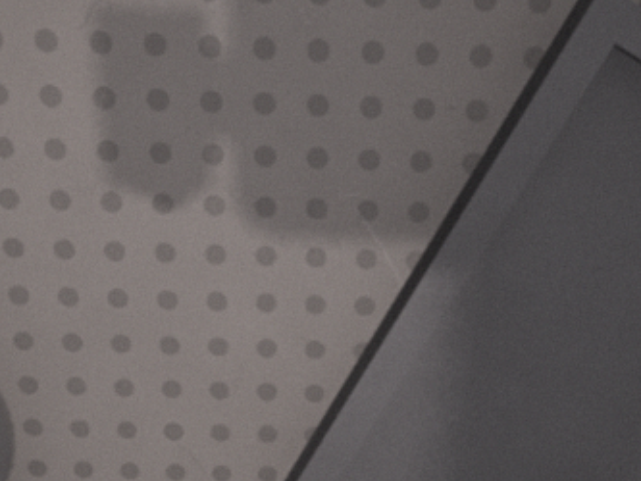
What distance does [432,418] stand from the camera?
0.680 feet

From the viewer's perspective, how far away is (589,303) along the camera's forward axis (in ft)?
0.65

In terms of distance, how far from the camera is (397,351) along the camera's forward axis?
0.630ft

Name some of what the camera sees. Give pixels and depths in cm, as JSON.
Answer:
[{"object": "tray", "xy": [597, 437], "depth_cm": 20.6}]

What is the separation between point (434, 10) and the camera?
0.607ft

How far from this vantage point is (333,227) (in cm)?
19.9

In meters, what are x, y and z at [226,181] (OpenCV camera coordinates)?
(-0.020, -0.013, 0.197)

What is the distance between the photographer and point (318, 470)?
0.660 ft

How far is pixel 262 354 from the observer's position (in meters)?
0.21

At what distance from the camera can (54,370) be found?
212 mm
